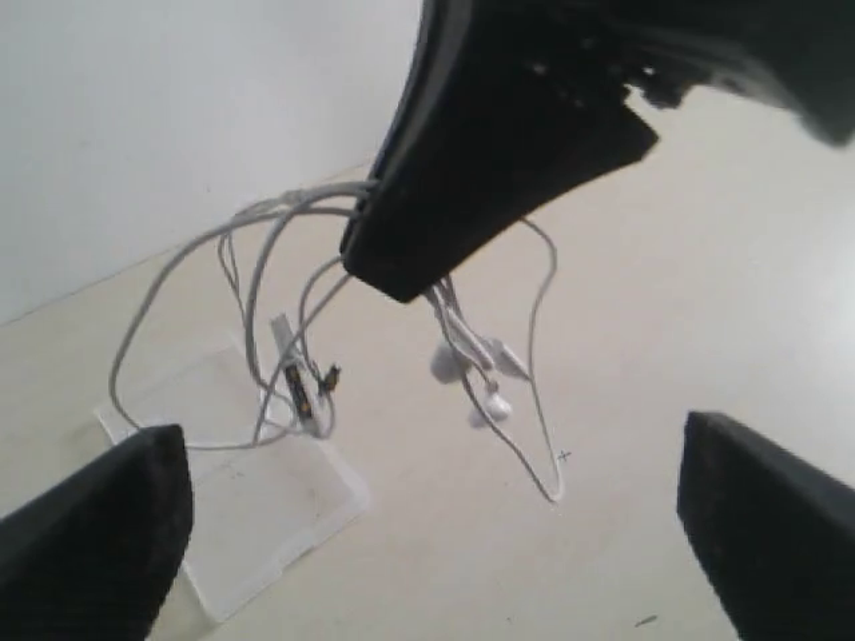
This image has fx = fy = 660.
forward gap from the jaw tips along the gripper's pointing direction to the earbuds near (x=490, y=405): 310 millimetres
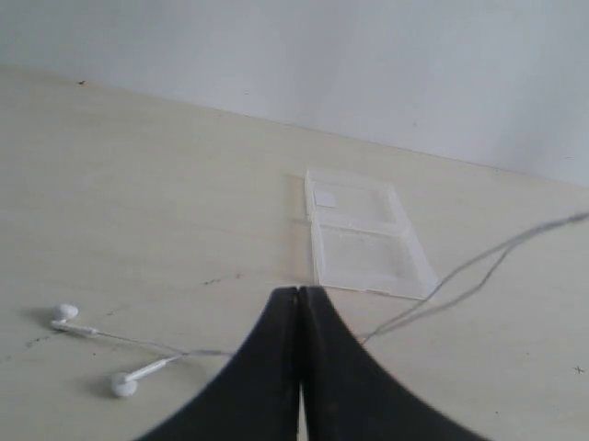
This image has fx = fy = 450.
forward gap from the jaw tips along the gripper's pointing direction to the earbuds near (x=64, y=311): 173 millimetres
